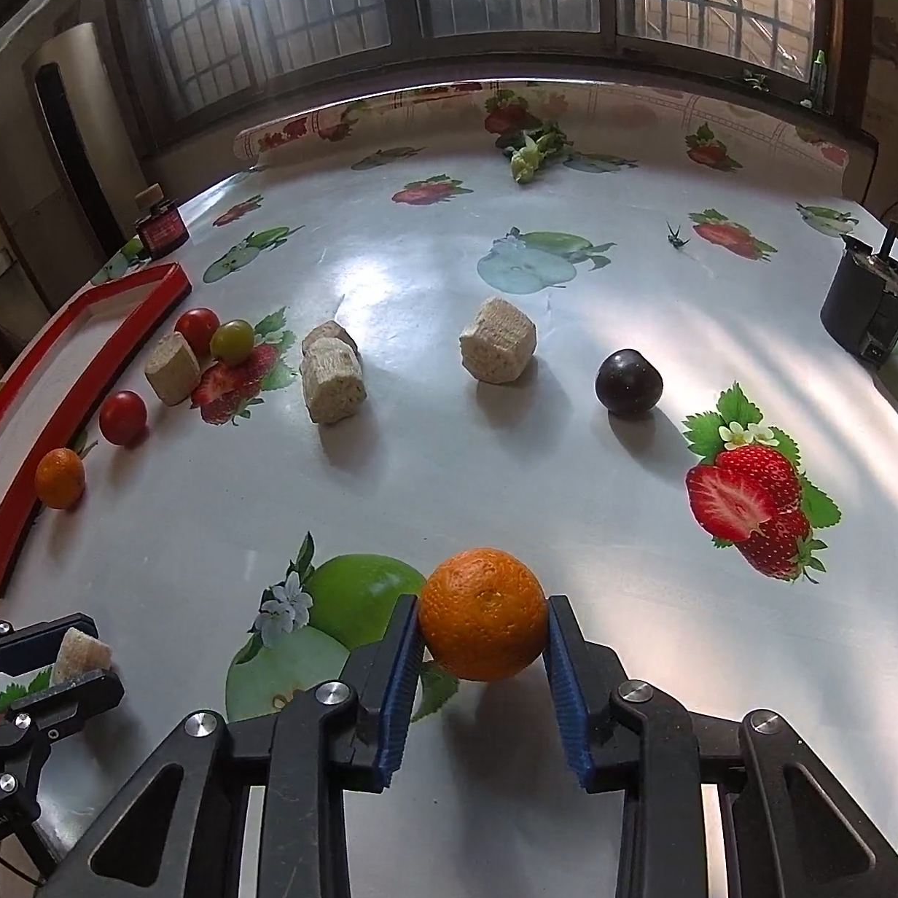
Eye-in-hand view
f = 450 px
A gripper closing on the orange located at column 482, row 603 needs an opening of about 3 centimeters.
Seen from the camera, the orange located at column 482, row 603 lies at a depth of 10 centimeters.
